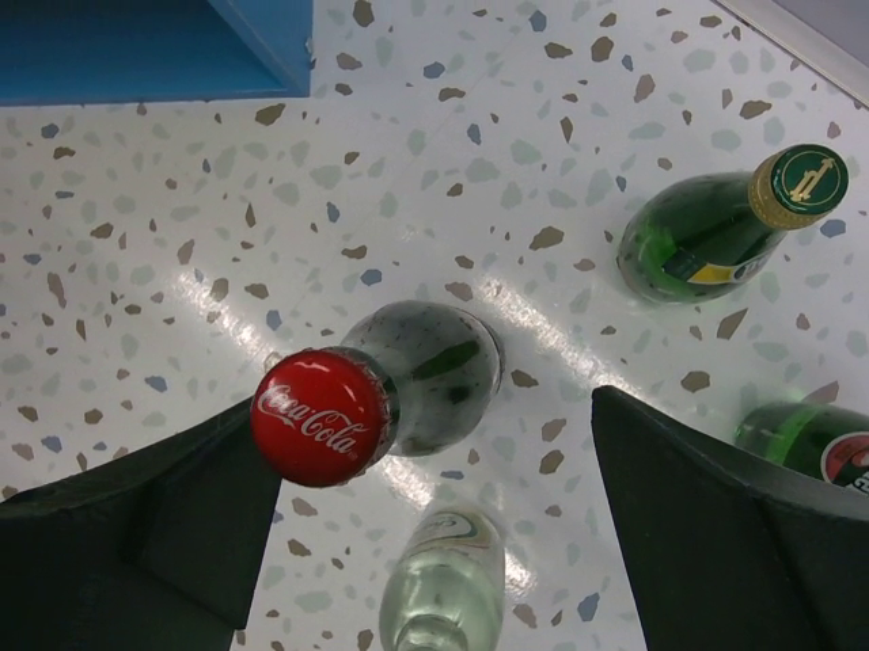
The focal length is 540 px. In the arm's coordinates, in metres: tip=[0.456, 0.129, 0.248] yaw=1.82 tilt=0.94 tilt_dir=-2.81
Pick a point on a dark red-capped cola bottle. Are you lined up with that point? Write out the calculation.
Dark red-capped cola bottle: pixel (360, 400)
Going straight down, the gripper lands at: (445, 395)
Gap right in the image ≈ -0.009 m
Gap up in the image ≈ 0.002 m
Image right, in the arm's axes = (cos(yaw), sin(yaw)) = (cos(1.82), sin(1.82)) = (-0.247, 0.969)
Image up, in the arm's axes = (-sin(yaw), cos(yaw)) = (-0.969, -0.247)
Move = gap right × image right + gap up × image up = -0.009 × (-0.247, 0.969) + 0.002 × (-0.969, -0.247) = (0.000, -0.009) m
Target = tip + move = (0.456, 0.129) + (0.000, -0.009) = (0.456, 0.120) m
Distance to move = √(0.000² + (-0.009)²) = 0.009 m
Lined up (within 0.02 m)? 0.009 < 0.02, so yes
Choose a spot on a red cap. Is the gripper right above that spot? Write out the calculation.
Red cap: pixel (321, 407)
Going straight down, the gripper lands at: (445, 395)
Gap right in the image ≈ -0.016 m
Gap up in the image ≈ 0.000 m
Image right, in the arm's axes = (cos(yaw), sin(yaw)) = (cos(1.82), sin(1.82)) = (-0.247, 0.969)
Image up, in the arm's axes = (-sin(yaw), cos(yaw)) = (-0.969, -0.247)
Move = gap right × image right + gap up × image up = -0.016 × (-0.247, 0.969) + 0.000 × (-0.969, -0.247) = (0.004, -0.016) m
Target = tip + move = (0.456, 0.129) + (0.004, -0.016) = (0.460, 0.113) m
Distance to move = √(0.004² + (-0.016)²) = 0.016 m
Lined up (within 0.02 m)? 0.016 < 0.02, so yes
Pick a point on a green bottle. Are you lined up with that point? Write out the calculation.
Green bottle: pixel (710, 231)
Going straight down, the gripper lands at: (445, 395)
Gap right in the image ≈ 0.109 m
Gap up in the image ≈ 0.068 m
Image right, in the arm's axes = (cos(yaw), sin(yaw)) = (cos(1.82), sin(1.82)) = (-0.247, 0.969)
Image up, in the arm's axes = (-sin(yaw), cos(yaw)) = (-0.969, -0.247)
Move = gap right × image right + gap up × image up = 0.109 × (-0.247, 0.969) + 0.068 × (-0.969, -0.247) = (-0.093, 0.089) m
Target = tip + move = (0.456, 0.129) + (-0.093, 0.089) = (0.363, 0.218) m
Distance to move = √((-0.093)² + 0.089²) = 0.129 m
Lined up (within 0.02 m)? 0.129 ≥ 0.02, so no
